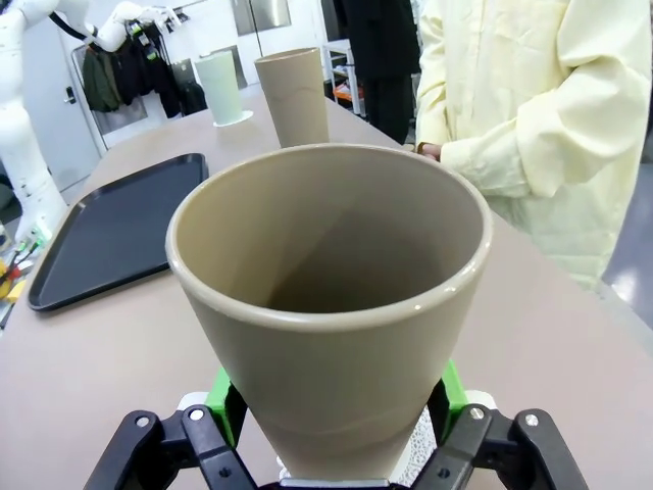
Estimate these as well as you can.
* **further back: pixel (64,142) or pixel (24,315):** pixel (64,142)
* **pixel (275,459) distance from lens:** 0.195 m
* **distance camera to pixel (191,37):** 3.266 m
